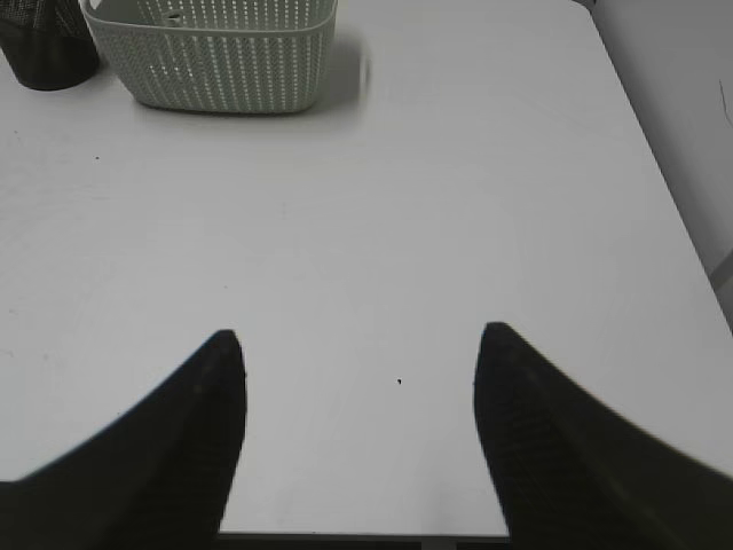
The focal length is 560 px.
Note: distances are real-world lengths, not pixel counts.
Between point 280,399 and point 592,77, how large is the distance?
44.0 centimetres

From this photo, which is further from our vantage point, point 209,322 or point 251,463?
point 209,322

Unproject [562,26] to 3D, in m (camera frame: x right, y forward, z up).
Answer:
(0.211, 0.617, 0.247)

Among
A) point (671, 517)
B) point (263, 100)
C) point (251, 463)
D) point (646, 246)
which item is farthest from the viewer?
point (263, 100)

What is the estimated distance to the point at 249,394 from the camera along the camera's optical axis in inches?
13.89

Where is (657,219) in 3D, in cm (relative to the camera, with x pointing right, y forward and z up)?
(23.0, 45.1, 2.7)

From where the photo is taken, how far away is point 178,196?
454mm

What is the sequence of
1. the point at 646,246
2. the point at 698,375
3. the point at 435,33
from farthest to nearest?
the point at 435,33 → the point at 646,246 → the point at 698,375

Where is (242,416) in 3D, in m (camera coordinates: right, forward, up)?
(-0.026, 0.117, -0.034)

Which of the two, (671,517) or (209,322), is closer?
(671,517)

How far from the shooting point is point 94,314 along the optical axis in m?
0.385

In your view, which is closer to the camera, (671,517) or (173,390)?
(671,517)

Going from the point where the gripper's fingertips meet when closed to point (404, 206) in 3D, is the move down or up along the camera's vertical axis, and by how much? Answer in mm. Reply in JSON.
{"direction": "up", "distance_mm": 63}

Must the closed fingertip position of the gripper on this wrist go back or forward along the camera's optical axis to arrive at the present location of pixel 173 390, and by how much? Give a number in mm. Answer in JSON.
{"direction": "back", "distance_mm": 30}

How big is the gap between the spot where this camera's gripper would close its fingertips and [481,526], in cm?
23.5

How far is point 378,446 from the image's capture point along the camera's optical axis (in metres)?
0.336

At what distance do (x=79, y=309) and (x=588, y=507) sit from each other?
390mm

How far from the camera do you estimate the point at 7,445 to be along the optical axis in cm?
33.1

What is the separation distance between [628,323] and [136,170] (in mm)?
399

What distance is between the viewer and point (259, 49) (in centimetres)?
45.2

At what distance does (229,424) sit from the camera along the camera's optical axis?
106 millimetres

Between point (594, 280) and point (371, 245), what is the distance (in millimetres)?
166

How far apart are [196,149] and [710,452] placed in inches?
17.21

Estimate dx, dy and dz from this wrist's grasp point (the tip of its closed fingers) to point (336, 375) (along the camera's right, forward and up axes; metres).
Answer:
(-0.020, 0.241, -0.053)

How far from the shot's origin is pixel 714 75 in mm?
499

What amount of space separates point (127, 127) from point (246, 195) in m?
0.139

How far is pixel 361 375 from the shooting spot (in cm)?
36.2
